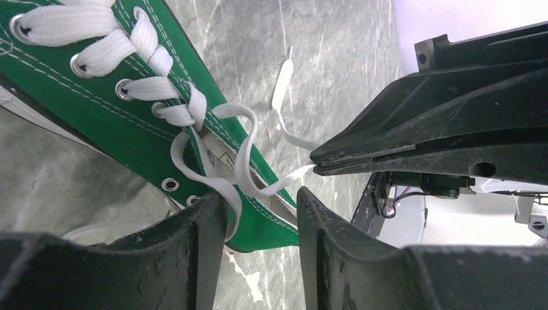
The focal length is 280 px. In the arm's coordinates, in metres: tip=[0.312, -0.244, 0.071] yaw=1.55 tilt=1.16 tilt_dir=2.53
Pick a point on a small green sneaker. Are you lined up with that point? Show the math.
Small green sneaker: pixel (107, 80)
Going straight down, the gripper lands at: (261, 189)
Offset right in the picture ≈ -0.067 m
Offset up in the picture ≈ 0.049 m
Picture right, in the arm's axes = (cos(yaw), sin(yaw)) = (cos(1.55), sin(1.55)) = (0.021, 1.000)
Picture up, in the arm's axes = (-sin(yaw), cos(yaw)) = (-1.000, 0.021)
Move = offset right * picture right + offset up * picture up = -0.067 * (0.021, 1.000) + 0.049 * (-1.000, 0.021) = (-0.050, -0.066) m
New position = tip + move = (0.312, -0.244) + (-0.050, -0.066) = (0.262, -0.310) m
Length of the move = sqrt((-0.050)^2 + (-0.066)^2) = 0.083 m
Lined up (within 0.02 m)? 0.083 >= 0.02, so no
